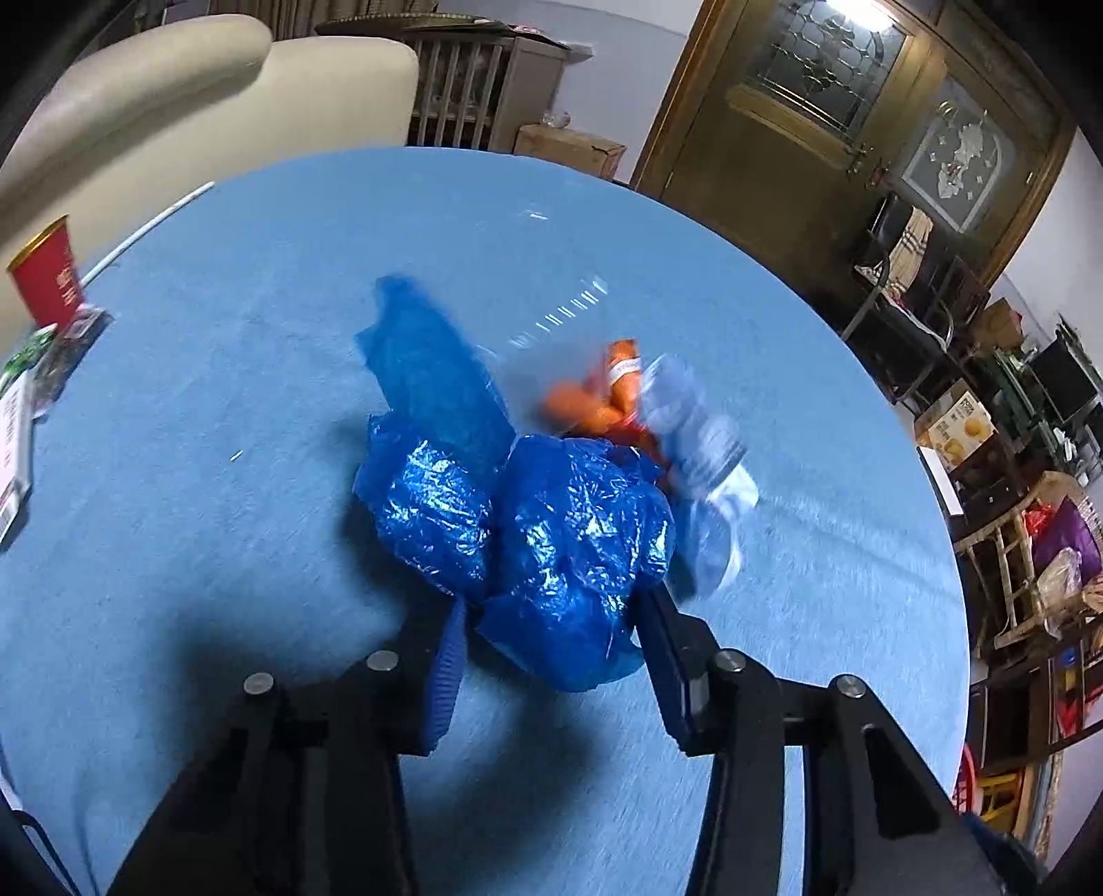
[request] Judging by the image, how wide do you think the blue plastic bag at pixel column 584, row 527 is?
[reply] 4.2 cm.
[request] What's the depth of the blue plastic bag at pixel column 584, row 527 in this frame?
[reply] 9.8 cm.
